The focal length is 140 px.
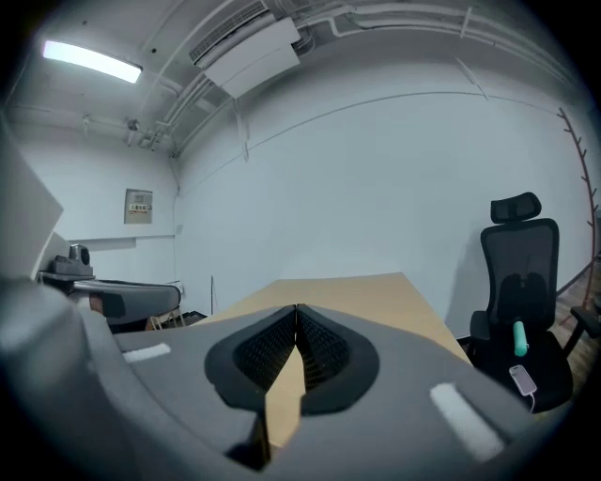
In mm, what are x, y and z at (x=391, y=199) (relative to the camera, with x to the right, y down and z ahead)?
(600, -242, 820)

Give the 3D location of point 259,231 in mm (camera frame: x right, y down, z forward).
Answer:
(-350, -46, 1235)

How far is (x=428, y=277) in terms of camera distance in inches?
28.56

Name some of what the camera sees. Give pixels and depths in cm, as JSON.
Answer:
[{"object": "table", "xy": [376, 296], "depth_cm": 59.6}]

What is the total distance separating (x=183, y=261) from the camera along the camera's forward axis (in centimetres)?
186.8

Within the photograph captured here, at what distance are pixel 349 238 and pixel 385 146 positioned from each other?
707 mm

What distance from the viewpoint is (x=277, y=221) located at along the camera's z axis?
1.16 metres

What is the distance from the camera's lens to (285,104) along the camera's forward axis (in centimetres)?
111.2

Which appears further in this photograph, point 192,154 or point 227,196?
point 192,154

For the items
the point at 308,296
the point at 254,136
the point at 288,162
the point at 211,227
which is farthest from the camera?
the point at 211,227

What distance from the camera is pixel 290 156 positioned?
3.602 feet

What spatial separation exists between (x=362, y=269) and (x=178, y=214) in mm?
2616

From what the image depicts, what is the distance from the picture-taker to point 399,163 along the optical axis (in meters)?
0.78

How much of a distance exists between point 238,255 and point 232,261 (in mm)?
131

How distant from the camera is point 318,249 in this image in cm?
102.7

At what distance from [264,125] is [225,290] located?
1.83 m

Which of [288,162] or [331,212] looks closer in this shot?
[331,212]

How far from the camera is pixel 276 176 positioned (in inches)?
45.40
